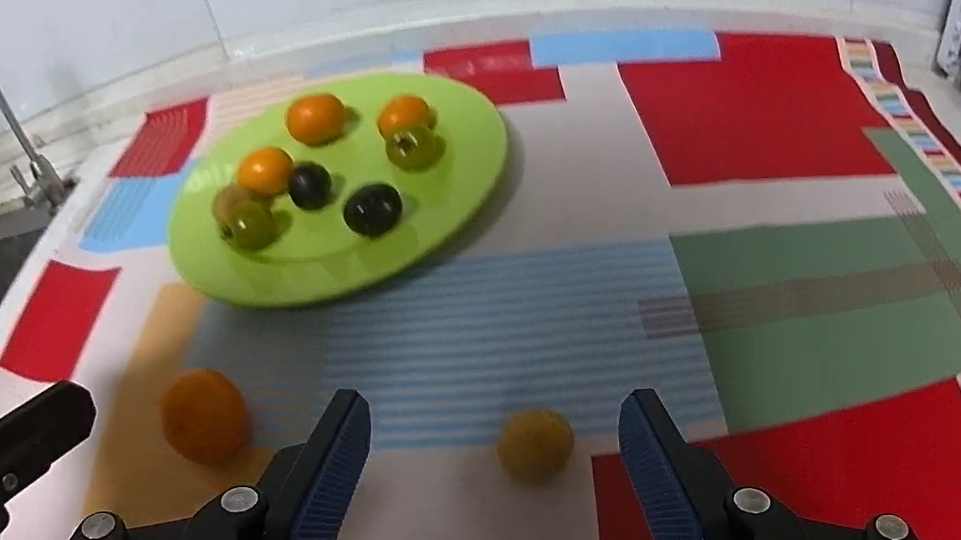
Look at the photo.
<question>Hey, how wide's the small yellow fruit @ (x=535, y=445), in metres? Answer in JSON.</question>
<answer>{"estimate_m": 0.026}</answer>
<question>Work out which of the lime green plate @ (x=317, y=260) and the small yellow fruit @ (x=535, y=445) is closer to the camera. Answer in JSON.</question>
<answer>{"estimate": "small yellow fruit"}</answer>
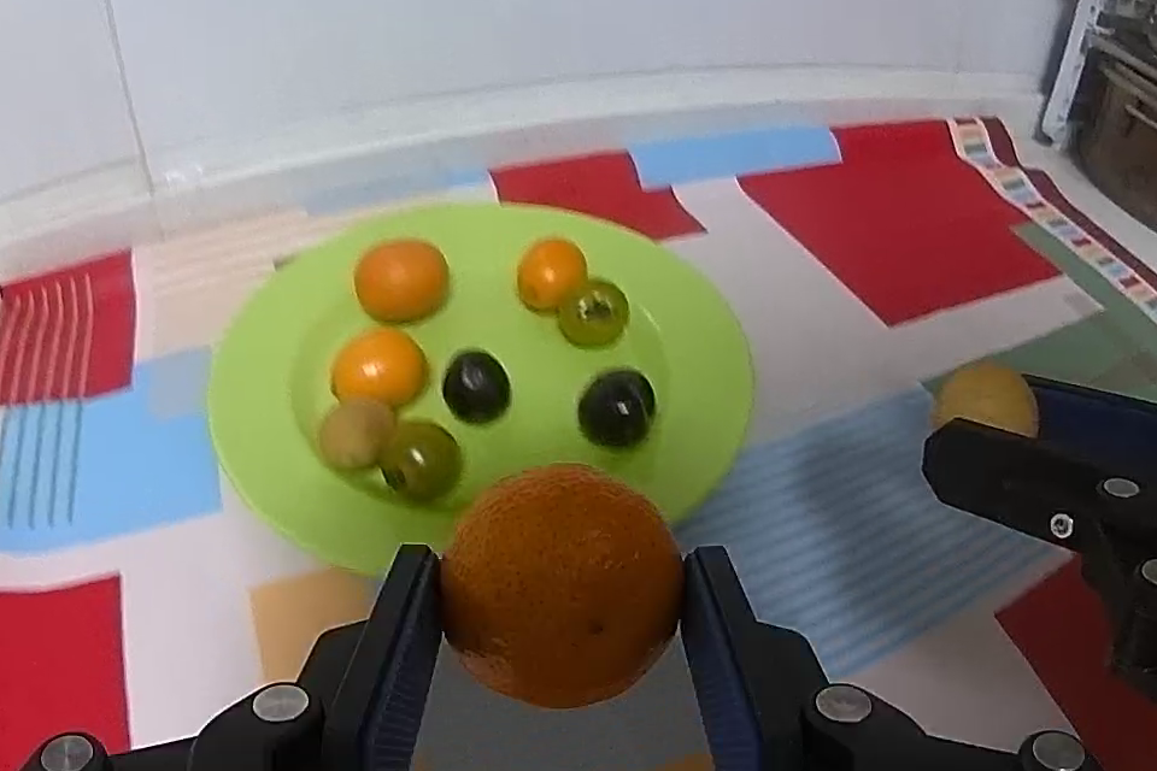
<question>Hey, how wide's the small orange fruit @ (x=558, y=568), in metres? Answer in JSON.</question>
<answer>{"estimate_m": 0.036}</answer>
<question>Work out which of the green plate @ (x=270, y=393) and the small orange fruit @ (x=558, y=568) is closer to the camera. Answer in JSON.</question>
<answer>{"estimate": "small orange fruit"}</answer>
